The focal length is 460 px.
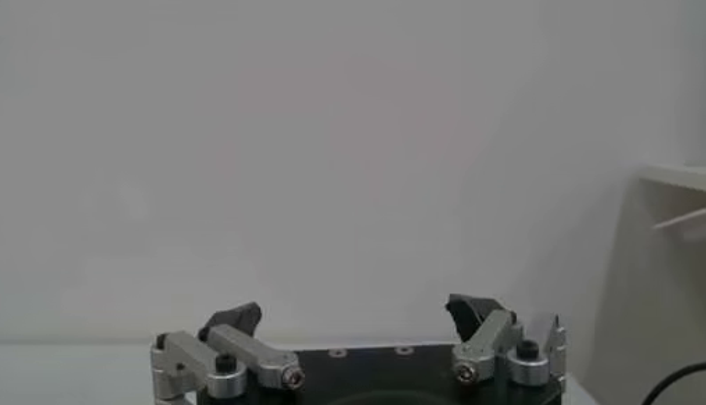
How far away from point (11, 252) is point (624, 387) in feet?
2.505

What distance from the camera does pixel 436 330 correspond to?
23.14 inches

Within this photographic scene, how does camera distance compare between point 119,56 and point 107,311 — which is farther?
point 107,311

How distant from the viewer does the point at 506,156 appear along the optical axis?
54.5 centimetres

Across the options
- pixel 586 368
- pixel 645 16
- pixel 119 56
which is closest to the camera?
pixel 119 56

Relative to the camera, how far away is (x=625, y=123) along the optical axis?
55.0cm

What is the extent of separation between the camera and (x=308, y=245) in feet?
1.791

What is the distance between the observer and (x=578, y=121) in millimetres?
544

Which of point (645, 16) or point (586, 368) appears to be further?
point (586, 368)

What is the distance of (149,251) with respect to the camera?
528 millimetres

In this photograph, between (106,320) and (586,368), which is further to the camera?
(586,368)

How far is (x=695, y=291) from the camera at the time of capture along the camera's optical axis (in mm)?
521

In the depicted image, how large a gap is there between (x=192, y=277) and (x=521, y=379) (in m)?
0.465

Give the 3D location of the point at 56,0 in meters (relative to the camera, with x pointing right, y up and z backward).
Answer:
(-0.310, 0.211, -0.460)

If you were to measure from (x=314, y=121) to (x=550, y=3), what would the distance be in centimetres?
29.1

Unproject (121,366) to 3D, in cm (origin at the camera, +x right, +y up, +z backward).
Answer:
(-25.3, -18.0, -48.8)

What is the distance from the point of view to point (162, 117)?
49.2 cm

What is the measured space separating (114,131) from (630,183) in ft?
1.972

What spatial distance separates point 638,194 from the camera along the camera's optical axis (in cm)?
55.8

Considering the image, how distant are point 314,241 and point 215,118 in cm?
18.0

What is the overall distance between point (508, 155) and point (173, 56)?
1.291 ft

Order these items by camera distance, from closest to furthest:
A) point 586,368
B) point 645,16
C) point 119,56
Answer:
point 119,56, point 645,16, point 586,368

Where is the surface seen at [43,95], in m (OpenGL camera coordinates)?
(-0.333, 0.115, -0.474)
